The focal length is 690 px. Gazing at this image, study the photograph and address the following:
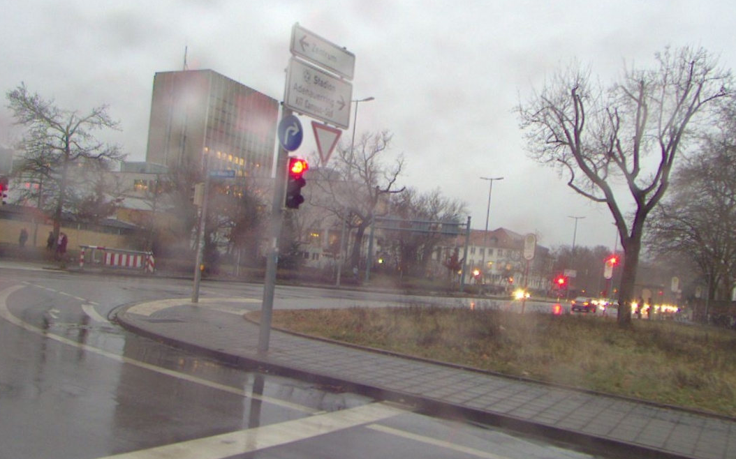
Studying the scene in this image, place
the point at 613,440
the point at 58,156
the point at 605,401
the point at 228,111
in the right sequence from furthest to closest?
the point at 58,156
the point at 228,111
the point at 605,401
the point at 613,440

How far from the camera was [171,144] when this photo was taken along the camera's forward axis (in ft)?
36.7

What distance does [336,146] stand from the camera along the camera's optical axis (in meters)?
12.3

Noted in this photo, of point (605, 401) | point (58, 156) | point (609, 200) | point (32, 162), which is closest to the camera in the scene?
point (605, 401)

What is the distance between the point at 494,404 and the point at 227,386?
11.5 ft

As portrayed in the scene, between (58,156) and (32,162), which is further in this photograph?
(32,162)

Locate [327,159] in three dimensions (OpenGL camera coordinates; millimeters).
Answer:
(-733, 1161, -12083)

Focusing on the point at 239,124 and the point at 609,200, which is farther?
the point at 609,200

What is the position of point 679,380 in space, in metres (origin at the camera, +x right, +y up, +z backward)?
(5.25, -2.47, -11.76)

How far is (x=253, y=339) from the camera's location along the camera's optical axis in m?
12.3

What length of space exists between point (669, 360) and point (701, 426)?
5567 millimetres

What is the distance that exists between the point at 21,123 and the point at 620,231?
145 ft

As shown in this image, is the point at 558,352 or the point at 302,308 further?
the point at 302,308

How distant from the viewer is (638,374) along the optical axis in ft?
40.3

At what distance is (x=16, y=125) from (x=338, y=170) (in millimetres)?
47383

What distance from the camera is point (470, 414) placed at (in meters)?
8.63

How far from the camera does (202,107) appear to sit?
11379 mm

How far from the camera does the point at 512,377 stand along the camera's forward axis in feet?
37.1

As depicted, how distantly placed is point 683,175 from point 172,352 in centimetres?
5138

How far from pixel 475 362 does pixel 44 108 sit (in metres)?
48.3

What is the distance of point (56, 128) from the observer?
55773mm

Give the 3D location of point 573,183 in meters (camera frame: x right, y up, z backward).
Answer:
(8.23, 1.73, -28.41)

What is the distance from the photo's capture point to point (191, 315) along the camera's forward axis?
52.0ft
